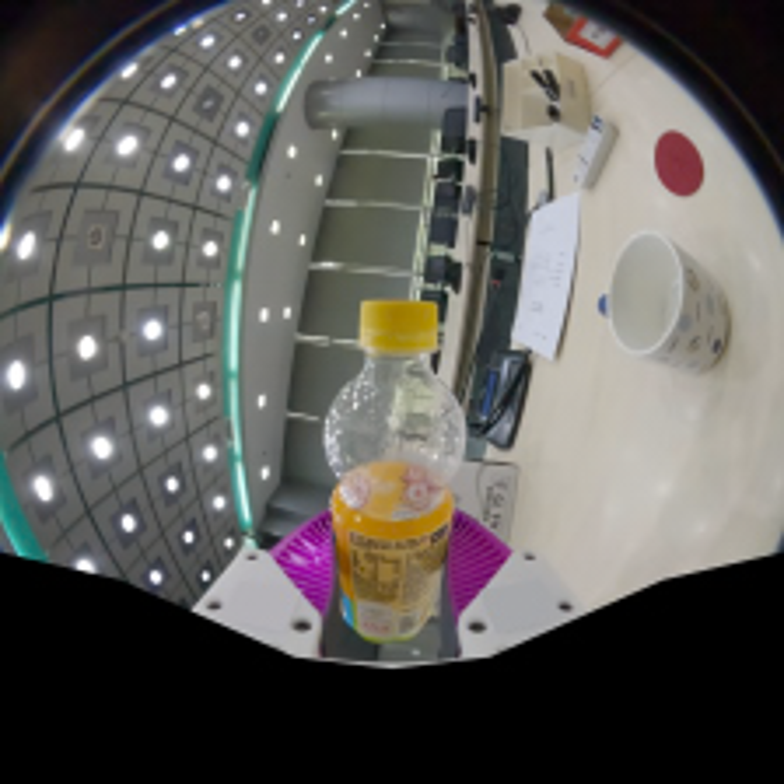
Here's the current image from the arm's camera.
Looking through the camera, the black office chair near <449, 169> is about 452.3cm away.
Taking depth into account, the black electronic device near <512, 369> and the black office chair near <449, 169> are 573.0cm apart.
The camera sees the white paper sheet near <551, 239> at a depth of 45.2cm.
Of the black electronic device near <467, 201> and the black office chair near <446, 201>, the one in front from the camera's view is the black electronic device.
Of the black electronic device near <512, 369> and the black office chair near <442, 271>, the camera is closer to the black electronic device.
